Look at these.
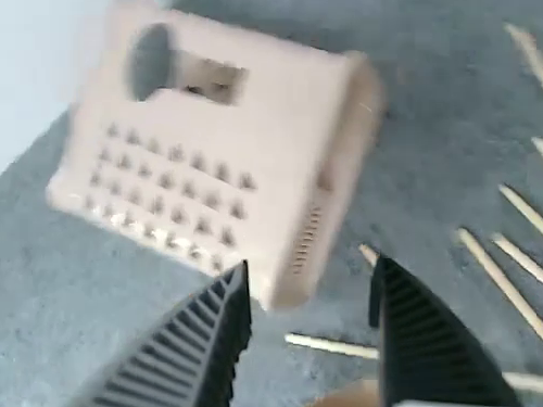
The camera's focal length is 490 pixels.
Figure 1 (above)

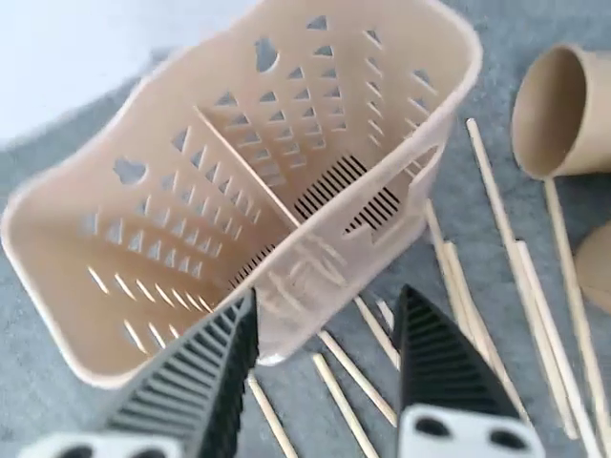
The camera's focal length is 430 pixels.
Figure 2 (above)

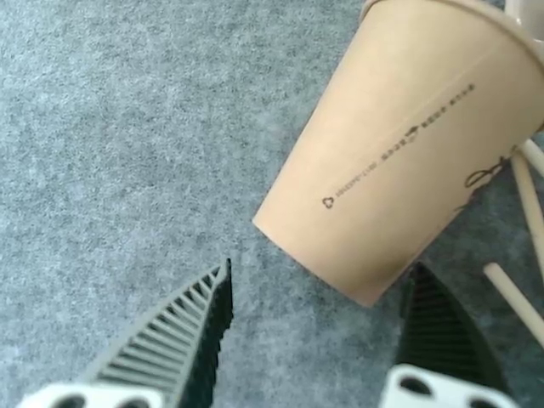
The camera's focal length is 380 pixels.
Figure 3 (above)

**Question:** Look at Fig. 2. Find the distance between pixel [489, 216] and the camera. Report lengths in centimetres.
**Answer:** ~26.3 cm.

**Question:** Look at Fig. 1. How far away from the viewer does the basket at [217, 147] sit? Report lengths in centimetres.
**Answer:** ~27.0 cm.

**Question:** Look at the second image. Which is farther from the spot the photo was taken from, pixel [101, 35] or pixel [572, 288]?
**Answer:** Pixel [101, 35].

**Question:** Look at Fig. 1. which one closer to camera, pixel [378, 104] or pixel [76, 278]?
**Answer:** Pixel [378, 104].

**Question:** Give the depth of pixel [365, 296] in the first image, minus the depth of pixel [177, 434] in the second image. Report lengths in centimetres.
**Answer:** 21.7 cm.

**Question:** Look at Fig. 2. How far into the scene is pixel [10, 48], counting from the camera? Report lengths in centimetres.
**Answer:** ~28.1 cm.

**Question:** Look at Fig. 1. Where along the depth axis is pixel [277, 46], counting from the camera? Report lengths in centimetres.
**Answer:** ~26.4 cm.

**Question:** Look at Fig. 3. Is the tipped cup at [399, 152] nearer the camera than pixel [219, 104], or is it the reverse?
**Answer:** The tipped cup at [399, 152].

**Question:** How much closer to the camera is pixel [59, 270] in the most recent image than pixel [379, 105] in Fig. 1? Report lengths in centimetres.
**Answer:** 11.0 cm.

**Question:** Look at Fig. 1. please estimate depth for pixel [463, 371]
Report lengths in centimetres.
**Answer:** ~8.7 cm.

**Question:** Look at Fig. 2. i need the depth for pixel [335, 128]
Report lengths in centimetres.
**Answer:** ~26.8 cm.

